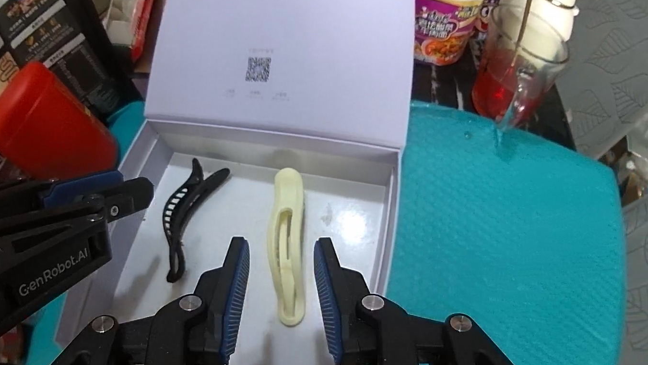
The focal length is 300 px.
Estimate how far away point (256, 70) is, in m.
0.212
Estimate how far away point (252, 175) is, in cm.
26.1
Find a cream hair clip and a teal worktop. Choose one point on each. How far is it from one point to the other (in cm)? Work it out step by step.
Cream hair clip: at (287, 249), depth: about 19.9 cm
Teal worktop: at (502, 224), depth: about 19.0 cm
Offset across the image: about 17.9 cm
Depth offset = 19.9 - 19.0 = 0.9 cm
Straight-line distance = sqrt(offset across the image^2 + depth offset^2) = sqrt(17.9^2 + 0.9^2) = 17.9 cm
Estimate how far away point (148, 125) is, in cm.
25.4
